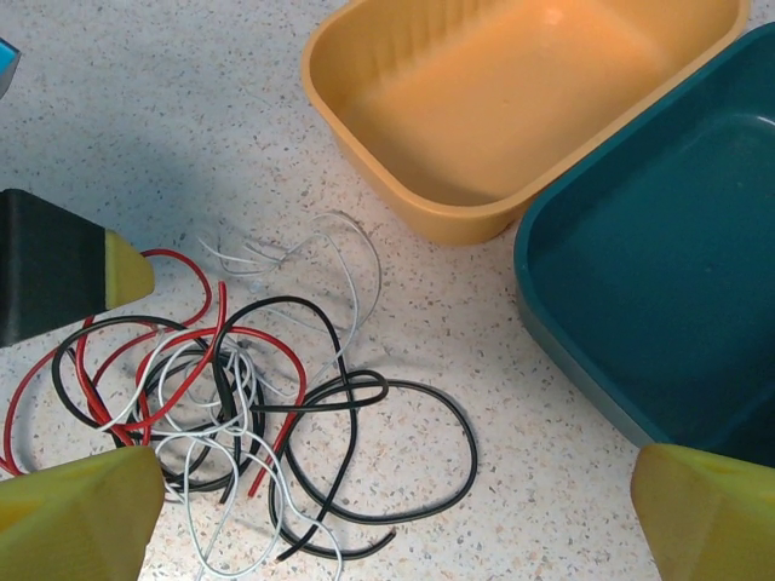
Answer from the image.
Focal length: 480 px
Where does the teal tray @ 644,254 sit laterally compared with the fingertips in meters?
right by 0.151 metres
which way to nudge the arm for the orange tray @ 461,103, left or right
right
how far do the fingers have to go forward to get to the teal tray @ 644,254
Answer in meters.
0.197 metres
